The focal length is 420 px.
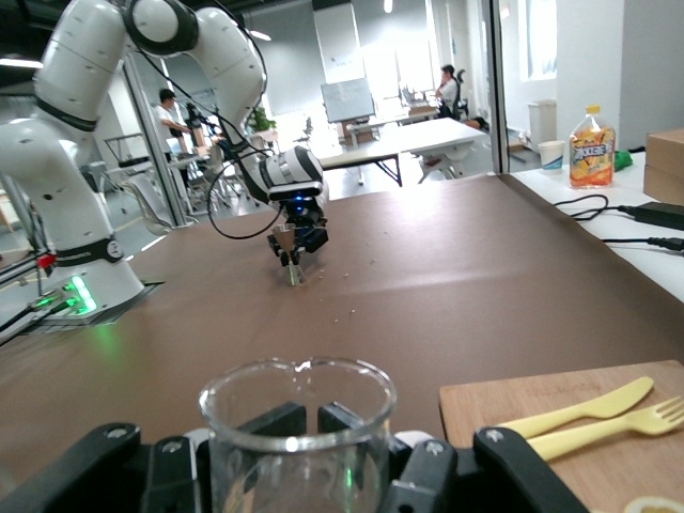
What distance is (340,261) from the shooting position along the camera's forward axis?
35.31 inches

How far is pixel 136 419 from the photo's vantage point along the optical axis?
1.701 ft

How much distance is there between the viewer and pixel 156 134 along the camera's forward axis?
1434 mm

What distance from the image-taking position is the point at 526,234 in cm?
84.2

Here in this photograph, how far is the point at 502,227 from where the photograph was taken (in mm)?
907

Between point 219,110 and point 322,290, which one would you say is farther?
point 219,110

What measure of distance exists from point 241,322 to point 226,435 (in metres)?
0.629

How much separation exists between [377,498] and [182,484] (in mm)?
42

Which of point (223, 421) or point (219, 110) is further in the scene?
point (219, 110)

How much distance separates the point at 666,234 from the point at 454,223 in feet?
1.324

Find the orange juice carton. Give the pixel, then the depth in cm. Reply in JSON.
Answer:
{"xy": [591, 133], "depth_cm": 101.2}

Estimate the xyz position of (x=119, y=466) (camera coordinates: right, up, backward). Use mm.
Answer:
(-55, -51, -100)

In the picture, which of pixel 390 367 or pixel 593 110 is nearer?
pixel 390 367

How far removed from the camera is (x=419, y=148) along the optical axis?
2436mm

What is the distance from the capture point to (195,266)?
41.63 inches

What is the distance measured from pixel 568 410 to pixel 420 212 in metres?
0.807

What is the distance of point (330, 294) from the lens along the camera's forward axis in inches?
29.73

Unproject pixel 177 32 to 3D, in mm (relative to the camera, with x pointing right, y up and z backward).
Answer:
(-302, 408, -741)
